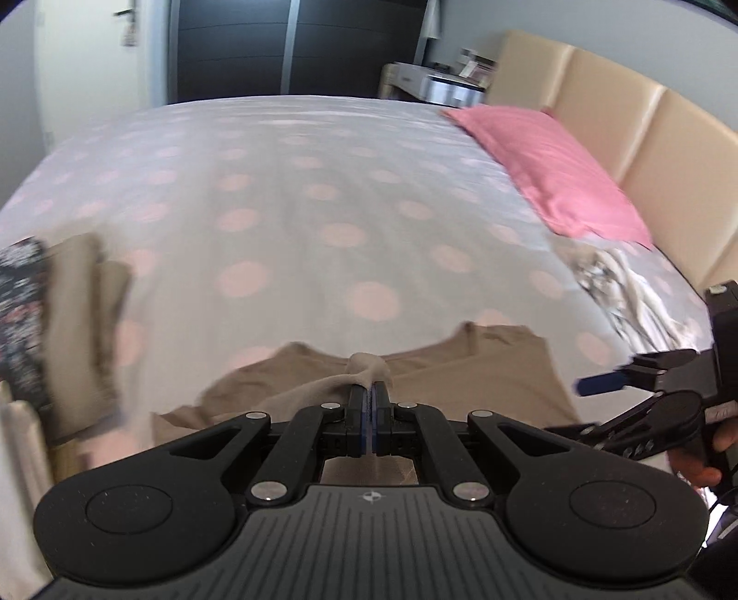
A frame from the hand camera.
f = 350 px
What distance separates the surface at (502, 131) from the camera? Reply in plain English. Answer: Along the camera's viewing axis, the surface at (502, 131) is 39.2 in out.
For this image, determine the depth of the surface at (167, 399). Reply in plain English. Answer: The camera is separated from the surface at (167, 399) by 11.8 in.
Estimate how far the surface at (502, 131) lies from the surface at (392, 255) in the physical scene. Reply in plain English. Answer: The segment joining the surface at (392, 255) and the surface at (502, 131) has a length of 31.3 in.
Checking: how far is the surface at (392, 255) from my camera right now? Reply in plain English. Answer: From the lens, the surface at (392, 255) is about 21.1 in away.
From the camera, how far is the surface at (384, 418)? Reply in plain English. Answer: The surface at (384, 418) is at a depth of 4.2 in.
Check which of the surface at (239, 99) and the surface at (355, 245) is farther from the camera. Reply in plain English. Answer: When the surface at (239, 99) and the surface at (355, 245) are compared by camera distance, the farther is the surface at (239, 99).
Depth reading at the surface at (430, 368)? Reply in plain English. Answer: From the lens, the surface at (430, 368) is about 15.4 in away.
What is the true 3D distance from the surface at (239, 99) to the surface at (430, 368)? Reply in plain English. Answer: The straight-line distance between the surface at (239, 99) and the surface at (430, 368) is 49.5 in.
